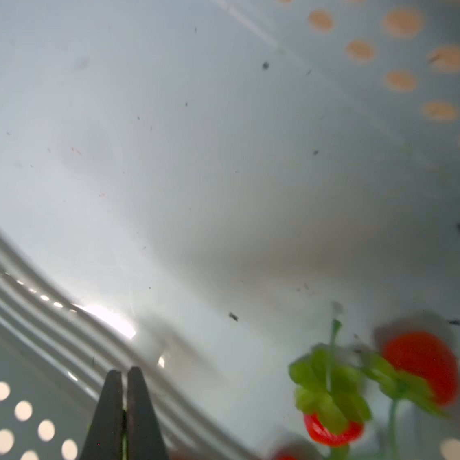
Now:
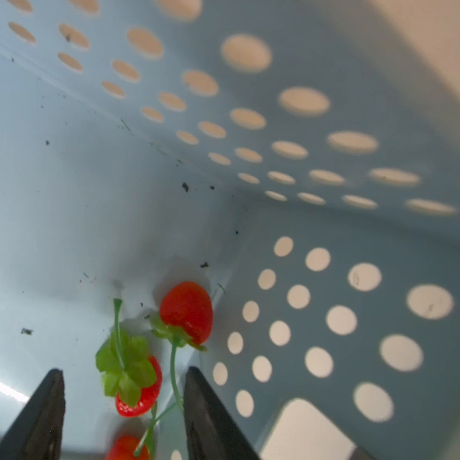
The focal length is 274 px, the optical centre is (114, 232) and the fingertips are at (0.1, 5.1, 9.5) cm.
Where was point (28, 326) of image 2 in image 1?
[233, 311]
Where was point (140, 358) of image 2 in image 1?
[350, 389]
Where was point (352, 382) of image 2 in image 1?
out of view
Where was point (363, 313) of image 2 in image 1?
out of view
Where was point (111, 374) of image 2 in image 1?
[309, 391]
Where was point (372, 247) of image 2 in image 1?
out of view
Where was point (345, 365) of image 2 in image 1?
out of view
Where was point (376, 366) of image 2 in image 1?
out of view
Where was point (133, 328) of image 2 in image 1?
[340, 356]
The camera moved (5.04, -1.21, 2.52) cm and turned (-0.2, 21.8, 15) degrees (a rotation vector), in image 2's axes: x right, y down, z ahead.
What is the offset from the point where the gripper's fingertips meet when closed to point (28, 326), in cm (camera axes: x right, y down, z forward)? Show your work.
Match in image 1: (233, 311)
Lens distortion: small
Corrected for the turn = (233, 311) rotated by (0.2, -21.8, -15) degrees = (137, 285)
Disparity in x = 137 − 28 = 109 px
Pixels from centre = 137 − 114 = 23 px
Depth = (focal length × move right − pixels from centre × move ahead) ÷ disparity = (274 × 5.04 − 23 × 2.52) ÷ 109 = (1380.96 − 57.96) ÷ 109 = 1323 ÷ 109 = 12.1 cm
Right of the camera ≈ -3.8 cm
Down from the camera ≈ 3.9 cm
Offset = (right, down, depth) − fingertips = (-3.8, 3.9, 12.1) − (0.1, 5.1, 9.5) = (-3.9, -1.2, 2.6) cm
Would closing now pinch that exact spot? no
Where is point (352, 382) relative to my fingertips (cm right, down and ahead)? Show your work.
Match in image 1: out of view, so can't triangulate
Depth by eye ≈ 8.7 cm
Right of the camera ≈ 7.6 cm
Down from the camera ≈ 4.5 cm
Offset = (right, down, depth) − fingertips = (7.6, 4.5, 8.7) − (0.1, 5.1, 9.5) = (7.5, -0.6, -0.8) cm
Would closing now pinch that exact spot? no
